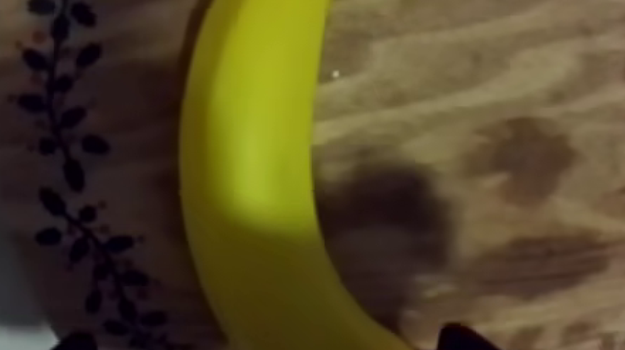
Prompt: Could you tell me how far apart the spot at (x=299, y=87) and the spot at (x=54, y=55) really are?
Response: ~0.067 m

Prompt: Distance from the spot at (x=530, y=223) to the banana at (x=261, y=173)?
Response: ~0.098 m

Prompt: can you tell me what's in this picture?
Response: a yellow banana is lying on a wooden surface with a dark leafy vine pattern along the left side.

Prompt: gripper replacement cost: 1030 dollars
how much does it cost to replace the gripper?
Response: replacing the gripper costs 1030 dollars.

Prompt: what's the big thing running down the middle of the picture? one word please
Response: banana

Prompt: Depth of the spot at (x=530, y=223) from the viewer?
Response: ~0.177 m

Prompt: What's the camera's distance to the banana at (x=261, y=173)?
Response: ~0.136 m

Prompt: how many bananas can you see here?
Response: there's one banana.

